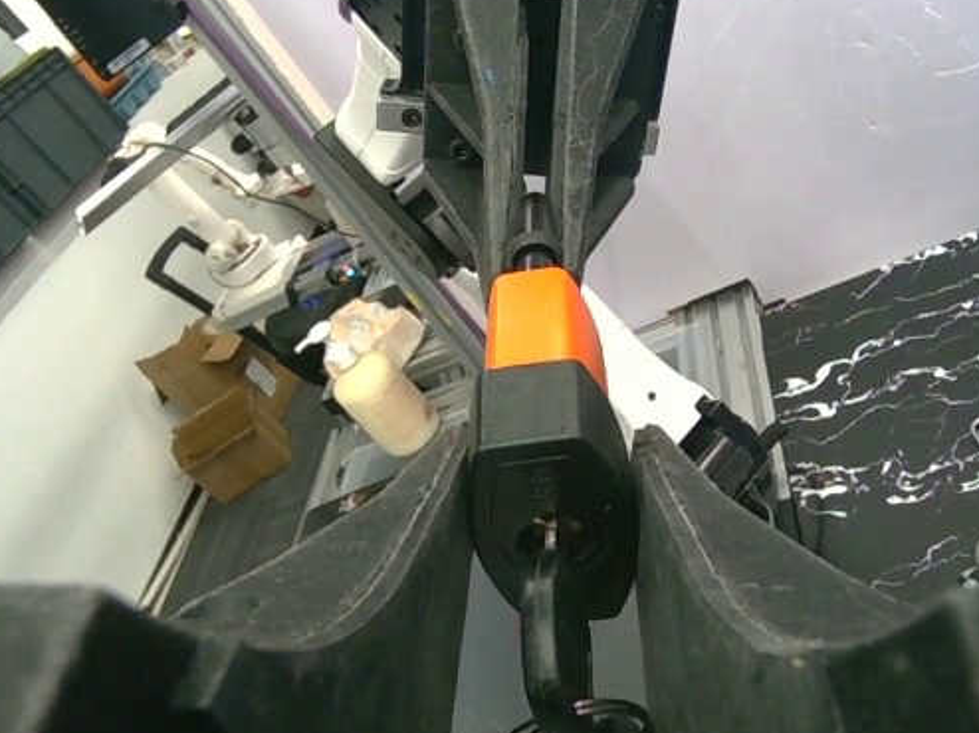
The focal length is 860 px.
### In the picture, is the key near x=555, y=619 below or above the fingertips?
Below

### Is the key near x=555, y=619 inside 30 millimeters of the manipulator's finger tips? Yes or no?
No

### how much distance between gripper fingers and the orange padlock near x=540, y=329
2.3 centimeters

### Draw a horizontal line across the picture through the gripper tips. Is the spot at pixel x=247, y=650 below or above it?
Below

